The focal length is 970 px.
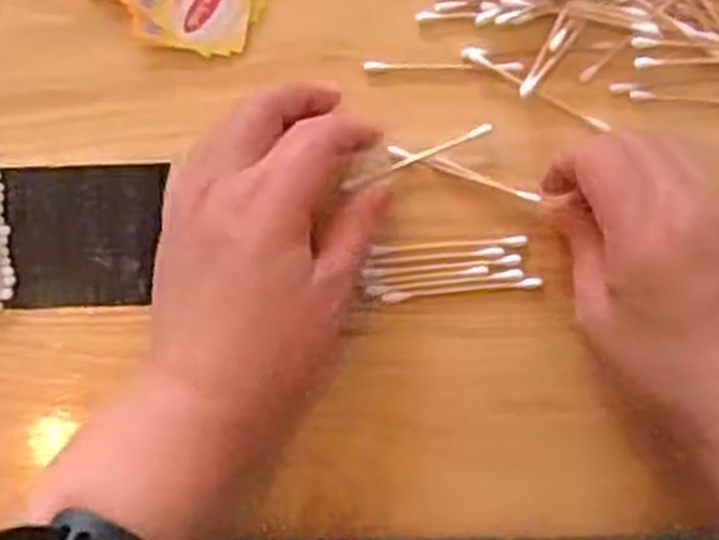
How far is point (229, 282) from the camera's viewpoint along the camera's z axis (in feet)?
1.183

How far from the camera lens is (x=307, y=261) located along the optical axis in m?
0.371

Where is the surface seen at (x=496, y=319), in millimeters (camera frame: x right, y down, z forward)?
(59, 21, 415)

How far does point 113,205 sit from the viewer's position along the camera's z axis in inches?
16.97

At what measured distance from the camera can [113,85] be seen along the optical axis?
424 mm

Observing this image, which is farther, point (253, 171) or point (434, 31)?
point (434, 31)

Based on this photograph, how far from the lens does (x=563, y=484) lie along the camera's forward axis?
0.396 m

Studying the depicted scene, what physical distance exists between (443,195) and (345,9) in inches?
3.82

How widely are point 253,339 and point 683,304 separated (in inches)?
6.23

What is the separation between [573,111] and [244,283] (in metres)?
0.170

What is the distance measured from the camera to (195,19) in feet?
1.380

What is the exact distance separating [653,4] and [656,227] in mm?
131

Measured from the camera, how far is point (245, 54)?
0.429 metres

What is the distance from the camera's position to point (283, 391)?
0.367 m

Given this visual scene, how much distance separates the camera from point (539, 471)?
39.9 centimetres

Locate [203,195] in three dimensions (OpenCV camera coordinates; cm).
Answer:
(-5.9, -2.9, 37.4)

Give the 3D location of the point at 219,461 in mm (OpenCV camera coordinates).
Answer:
(-49, 66, 349)

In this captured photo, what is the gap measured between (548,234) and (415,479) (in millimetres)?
120

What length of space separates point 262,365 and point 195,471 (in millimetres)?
43

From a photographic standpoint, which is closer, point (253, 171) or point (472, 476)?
point (253, 171)

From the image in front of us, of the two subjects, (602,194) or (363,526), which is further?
(363,526)
